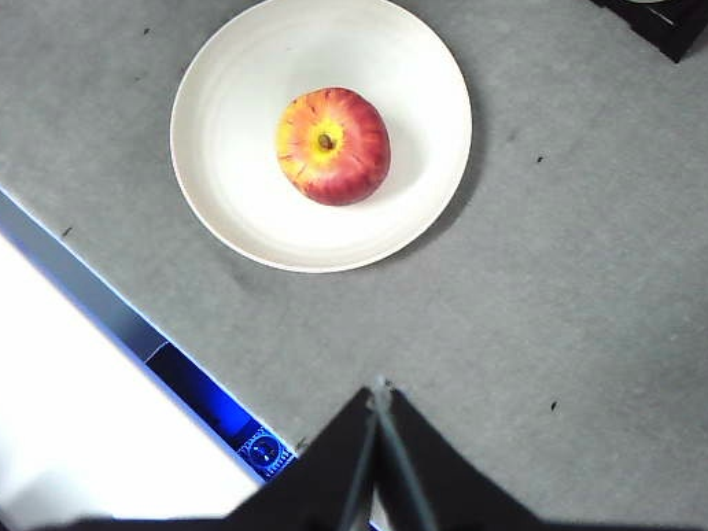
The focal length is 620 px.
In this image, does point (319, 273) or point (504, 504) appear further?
point (319, 273)

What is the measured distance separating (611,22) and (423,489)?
43.7 centimetres

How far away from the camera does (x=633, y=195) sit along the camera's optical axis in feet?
1.331

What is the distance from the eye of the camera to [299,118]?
0.377m

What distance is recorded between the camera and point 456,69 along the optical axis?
16.39 inches

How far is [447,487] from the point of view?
86 millimetres

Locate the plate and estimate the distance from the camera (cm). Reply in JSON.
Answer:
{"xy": [239, 84], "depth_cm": 44.3}

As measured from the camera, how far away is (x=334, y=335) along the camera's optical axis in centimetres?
40.7

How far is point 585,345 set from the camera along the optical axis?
389mm

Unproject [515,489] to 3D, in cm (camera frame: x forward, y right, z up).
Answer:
(37.5, 10.0, -13.8)

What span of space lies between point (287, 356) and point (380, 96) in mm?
191

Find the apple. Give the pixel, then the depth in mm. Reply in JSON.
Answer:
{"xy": [331, 144], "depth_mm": 375}

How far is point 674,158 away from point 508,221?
119 millimetres

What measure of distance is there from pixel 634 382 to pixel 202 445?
10.80 inches

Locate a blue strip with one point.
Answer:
[195, 380]

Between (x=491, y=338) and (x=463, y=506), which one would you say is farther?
(x=491, y=338)

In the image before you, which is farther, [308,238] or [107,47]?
[107,47]

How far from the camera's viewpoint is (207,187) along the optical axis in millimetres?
422

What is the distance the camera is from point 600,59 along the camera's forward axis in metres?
0.428

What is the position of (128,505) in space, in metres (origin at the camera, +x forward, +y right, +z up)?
(0.384, -0.138, -0.147)
